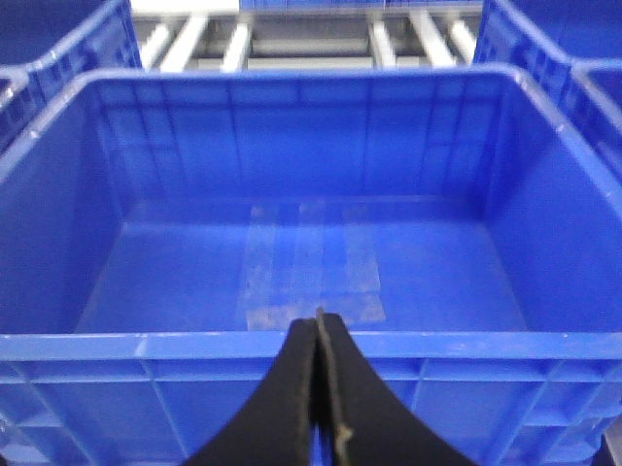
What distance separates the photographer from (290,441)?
66mm

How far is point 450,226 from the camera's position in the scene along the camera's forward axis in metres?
0.527

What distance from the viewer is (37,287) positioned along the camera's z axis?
14.62 inches

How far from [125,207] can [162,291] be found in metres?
0.137

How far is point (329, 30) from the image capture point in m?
1.110

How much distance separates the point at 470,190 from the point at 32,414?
463 mm

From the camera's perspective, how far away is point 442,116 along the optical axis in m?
0.490

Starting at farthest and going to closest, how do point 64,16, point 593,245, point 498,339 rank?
point 64,16
point 593,245
point 498,339

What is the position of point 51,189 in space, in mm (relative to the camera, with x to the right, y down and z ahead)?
(-210, -27, 397)

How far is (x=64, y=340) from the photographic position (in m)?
0.231

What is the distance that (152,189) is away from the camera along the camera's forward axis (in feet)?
1.816

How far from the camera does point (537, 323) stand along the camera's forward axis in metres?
0.399

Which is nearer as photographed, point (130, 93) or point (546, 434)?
point (546, 434)

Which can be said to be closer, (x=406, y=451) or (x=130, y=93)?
(x=406, y=451)

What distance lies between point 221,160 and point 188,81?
0.094 meters

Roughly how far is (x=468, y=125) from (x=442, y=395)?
32.0cm

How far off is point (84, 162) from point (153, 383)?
10.96 inches

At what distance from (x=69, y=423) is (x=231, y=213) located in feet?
1.001

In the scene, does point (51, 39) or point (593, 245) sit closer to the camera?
point (593, 245)

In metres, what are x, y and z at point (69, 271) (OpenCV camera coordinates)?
(-0.207, 0.043, 0.418)

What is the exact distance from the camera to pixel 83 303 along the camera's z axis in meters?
0.441

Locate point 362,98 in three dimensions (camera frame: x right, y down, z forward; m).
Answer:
(0.055, -0.123, 0.475)

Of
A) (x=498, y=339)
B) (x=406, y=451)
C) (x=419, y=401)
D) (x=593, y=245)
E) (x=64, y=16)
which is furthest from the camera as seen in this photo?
(x=64, y=16)
